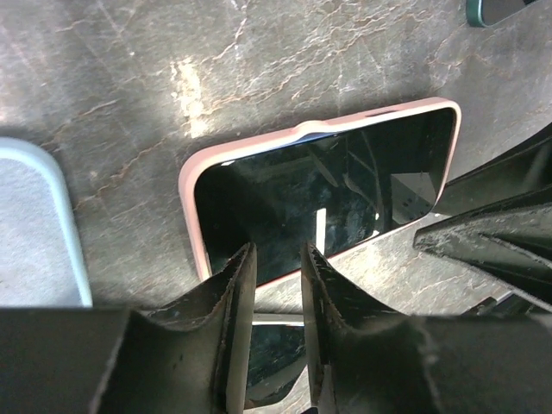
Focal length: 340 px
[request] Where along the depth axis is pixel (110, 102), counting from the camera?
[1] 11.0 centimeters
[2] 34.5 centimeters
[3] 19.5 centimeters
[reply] 1
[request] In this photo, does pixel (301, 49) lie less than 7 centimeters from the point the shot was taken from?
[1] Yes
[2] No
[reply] 2
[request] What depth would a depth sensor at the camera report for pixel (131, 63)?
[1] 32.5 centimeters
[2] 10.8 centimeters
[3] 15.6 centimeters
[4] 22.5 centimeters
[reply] 2
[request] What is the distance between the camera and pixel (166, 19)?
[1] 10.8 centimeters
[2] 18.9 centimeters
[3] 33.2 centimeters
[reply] 1
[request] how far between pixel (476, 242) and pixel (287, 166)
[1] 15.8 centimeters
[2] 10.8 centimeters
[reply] 2
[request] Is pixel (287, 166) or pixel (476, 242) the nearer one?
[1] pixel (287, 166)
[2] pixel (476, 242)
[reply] 1
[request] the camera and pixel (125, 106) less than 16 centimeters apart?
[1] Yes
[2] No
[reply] 1
